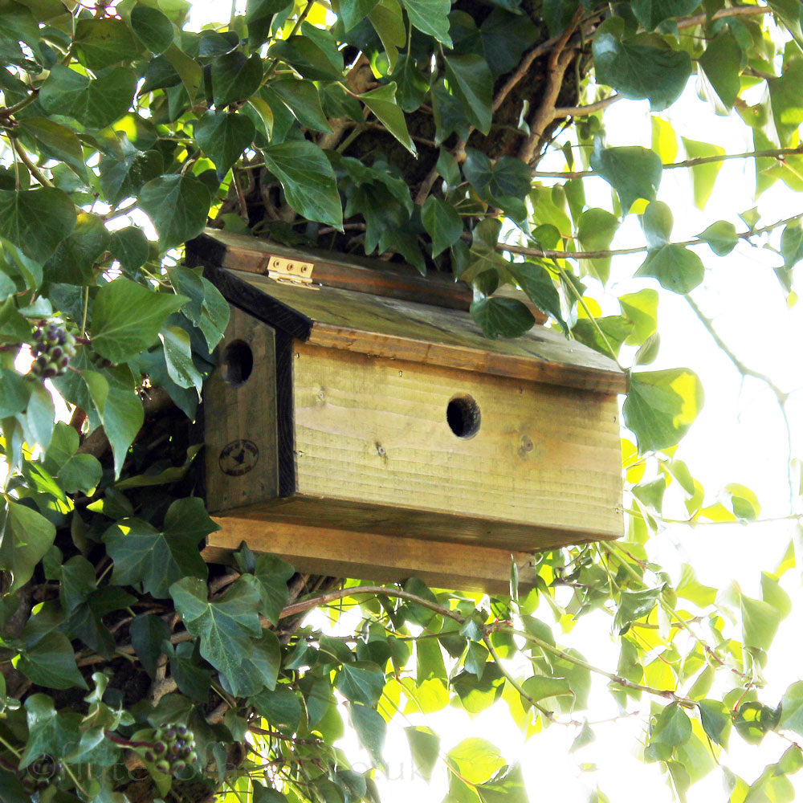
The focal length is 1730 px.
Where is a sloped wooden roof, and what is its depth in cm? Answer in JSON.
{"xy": [400, 325], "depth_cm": 137.3}
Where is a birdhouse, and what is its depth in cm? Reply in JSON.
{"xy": [396, 423], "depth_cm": 134.3}
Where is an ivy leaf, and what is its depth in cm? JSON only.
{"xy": [221, 622], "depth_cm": 128.4}
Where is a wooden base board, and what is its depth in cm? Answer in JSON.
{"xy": [372, 554], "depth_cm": 142.9}
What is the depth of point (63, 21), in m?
1.192
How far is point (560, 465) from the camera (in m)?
1.434
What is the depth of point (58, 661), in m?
1.271
